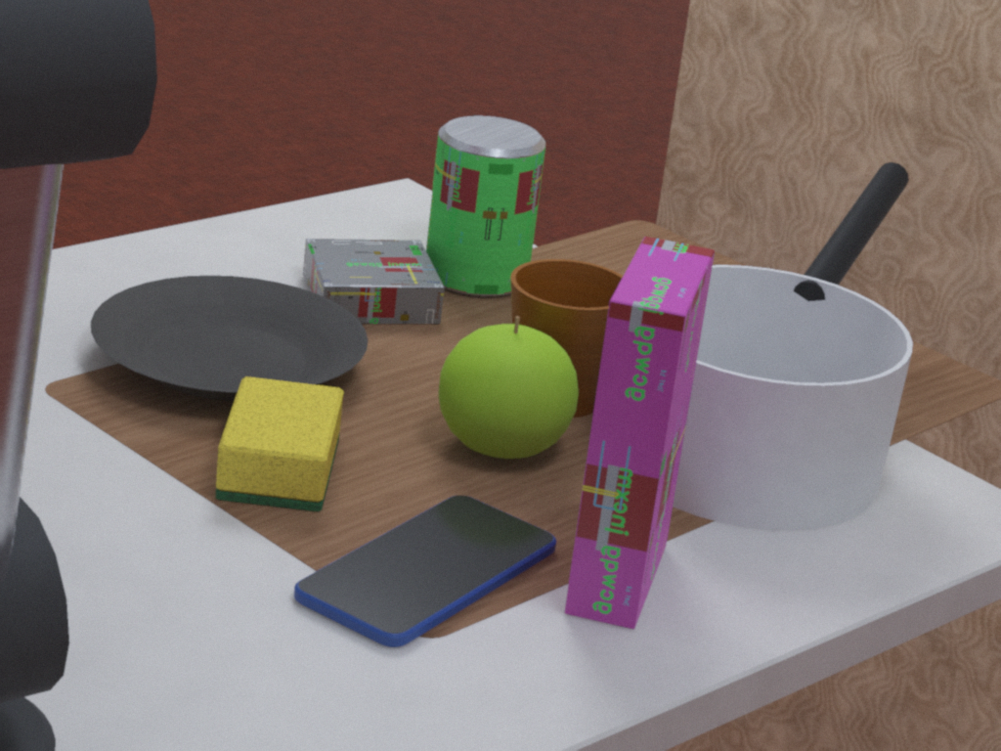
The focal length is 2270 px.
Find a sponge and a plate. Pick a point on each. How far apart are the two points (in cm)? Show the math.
Sponge: pixel (280, 444), depth ≈ 126.7 cm
Plate: pixel (227, 333), depth ≈ 146.2 cm
Offset in the image plane ≈ 8.4 cm
Depth offset = 146.2 - 126.7 = 19.5 cm
Straight-line distance = √(offset in the image plane² + depth offset²) = √(8.4² + 19.5²) = 21.2 cm
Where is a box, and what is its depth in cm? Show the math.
Pixel: (375, 279)
Opposite edges: (305, 280), (441, 282)
Span in the image = √((441 - 305)² + (282 - 280)²) = 136 px
True span ≈ 9.5 cm
Depth = focal length × true span / span in the image = 2270 × 9.5 / 136 = 158.6 cm
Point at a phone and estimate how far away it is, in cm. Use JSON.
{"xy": [424, 570], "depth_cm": 121.2}
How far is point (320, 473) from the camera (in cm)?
126.1
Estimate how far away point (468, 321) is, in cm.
153.3
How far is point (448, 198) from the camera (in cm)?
154.5
